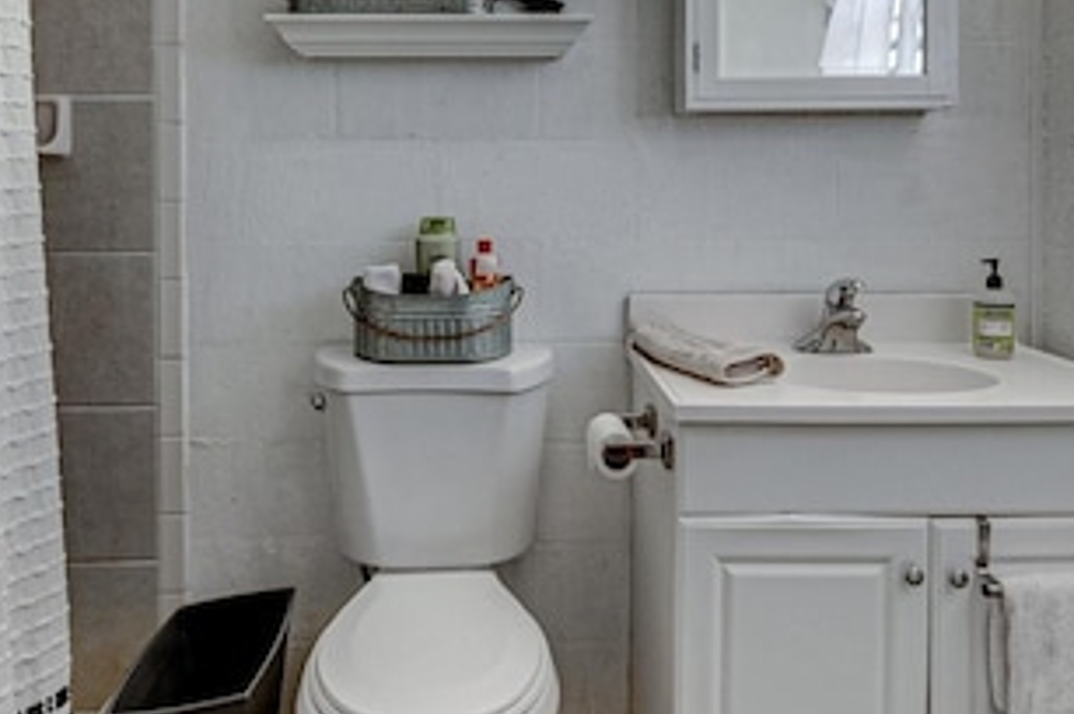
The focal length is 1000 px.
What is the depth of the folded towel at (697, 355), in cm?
166.1
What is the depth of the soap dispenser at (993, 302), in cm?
190.2
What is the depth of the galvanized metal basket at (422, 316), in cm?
181.9
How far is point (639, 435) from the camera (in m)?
1.681
